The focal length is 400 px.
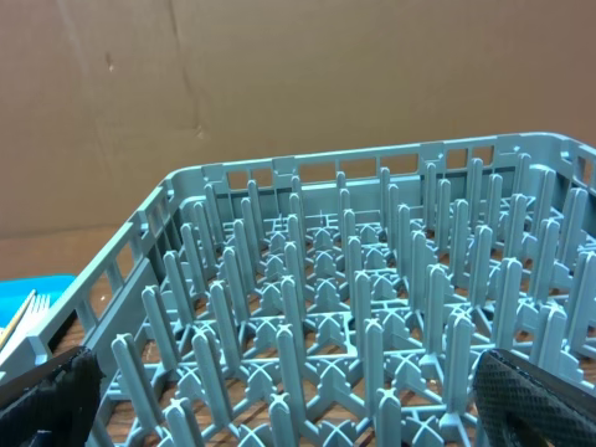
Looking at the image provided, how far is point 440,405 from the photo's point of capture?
0.27 meters

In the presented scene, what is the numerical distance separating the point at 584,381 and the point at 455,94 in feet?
1.33

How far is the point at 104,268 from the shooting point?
1.022ft

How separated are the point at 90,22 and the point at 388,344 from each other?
535mm

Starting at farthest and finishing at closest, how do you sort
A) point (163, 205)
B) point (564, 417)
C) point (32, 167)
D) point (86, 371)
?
point (32, 167)
point (163, 205)
point (86, 371)
point (564, 417)

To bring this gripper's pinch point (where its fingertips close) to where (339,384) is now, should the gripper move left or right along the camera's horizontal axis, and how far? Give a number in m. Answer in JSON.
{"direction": "right", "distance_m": 0.033}

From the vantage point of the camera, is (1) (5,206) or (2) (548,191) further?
(1) (5,206)

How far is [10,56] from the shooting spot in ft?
1.75

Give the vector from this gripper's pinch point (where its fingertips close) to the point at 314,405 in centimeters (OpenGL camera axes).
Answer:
(1.5, -9.5, -19.2)

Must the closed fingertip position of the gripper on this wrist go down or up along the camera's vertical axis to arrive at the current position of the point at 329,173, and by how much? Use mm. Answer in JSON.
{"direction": "up", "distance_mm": 105}

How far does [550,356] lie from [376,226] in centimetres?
26.9

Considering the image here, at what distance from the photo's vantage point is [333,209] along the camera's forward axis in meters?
0.52

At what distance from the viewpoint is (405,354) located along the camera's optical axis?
0.32 metres

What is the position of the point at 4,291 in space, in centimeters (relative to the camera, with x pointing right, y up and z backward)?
(-36.1, -8.3, -48.1)

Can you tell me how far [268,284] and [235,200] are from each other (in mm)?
153

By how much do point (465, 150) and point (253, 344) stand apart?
0.36 m

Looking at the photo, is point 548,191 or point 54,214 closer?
point 548,191

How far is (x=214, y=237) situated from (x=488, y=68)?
0.43 metres

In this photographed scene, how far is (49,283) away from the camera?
1.571ft

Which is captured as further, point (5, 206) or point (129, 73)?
point (5, 206)

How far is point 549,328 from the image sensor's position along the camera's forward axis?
0.24 m

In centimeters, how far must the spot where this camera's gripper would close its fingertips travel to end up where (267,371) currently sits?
23.6

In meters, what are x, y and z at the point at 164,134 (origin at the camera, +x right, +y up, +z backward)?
(-0.195, 0.130, -0.583)

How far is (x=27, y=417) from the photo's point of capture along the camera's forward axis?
69 millimetres

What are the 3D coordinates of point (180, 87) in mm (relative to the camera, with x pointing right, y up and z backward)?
(-163, 189, -554)

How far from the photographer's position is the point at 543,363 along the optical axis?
25.2cm

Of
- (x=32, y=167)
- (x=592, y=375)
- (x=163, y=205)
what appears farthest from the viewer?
(x=32, y=167)
